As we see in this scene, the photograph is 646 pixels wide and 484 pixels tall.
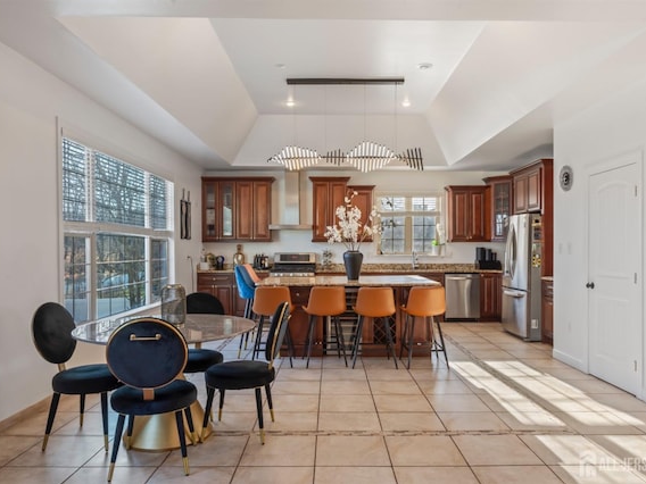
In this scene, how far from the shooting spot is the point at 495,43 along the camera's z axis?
4248 mm

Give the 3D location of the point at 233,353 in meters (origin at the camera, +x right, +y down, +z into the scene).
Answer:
(-1.08, 1.36, 5.58)

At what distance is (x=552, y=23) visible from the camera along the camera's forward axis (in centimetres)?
353

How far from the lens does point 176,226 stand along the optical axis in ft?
22.7

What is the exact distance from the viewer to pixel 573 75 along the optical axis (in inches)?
148

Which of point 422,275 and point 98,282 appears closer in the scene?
point 98,282

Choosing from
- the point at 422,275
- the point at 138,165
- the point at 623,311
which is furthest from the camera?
the point at 422,275

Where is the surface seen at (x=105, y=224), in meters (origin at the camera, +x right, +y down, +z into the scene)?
(-2.27, -0.18, 4.82)

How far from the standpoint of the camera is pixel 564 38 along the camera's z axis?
11.5 feet

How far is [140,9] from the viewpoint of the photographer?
2776 mm

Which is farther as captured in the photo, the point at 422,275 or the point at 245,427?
the point at 422,275

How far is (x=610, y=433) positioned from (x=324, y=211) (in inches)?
225

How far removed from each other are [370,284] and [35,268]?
3193 mm

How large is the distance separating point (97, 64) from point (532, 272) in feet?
18.3

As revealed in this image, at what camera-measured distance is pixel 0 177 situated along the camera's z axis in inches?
130

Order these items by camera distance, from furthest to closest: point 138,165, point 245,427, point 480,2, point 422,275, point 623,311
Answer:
point 422,275
point 138,165
point 623,311
point 245,427
point 480,2

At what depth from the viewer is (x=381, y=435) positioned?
10.3 feet

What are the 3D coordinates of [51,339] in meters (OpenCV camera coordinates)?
(-1.80, 0.65, 3.08)

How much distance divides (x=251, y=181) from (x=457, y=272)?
395cm

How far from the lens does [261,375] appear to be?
3.05 metres

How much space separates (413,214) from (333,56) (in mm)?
4242

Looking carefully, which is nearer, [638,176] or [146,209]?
[638,176]

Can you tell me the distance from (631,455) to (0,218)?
4.51m
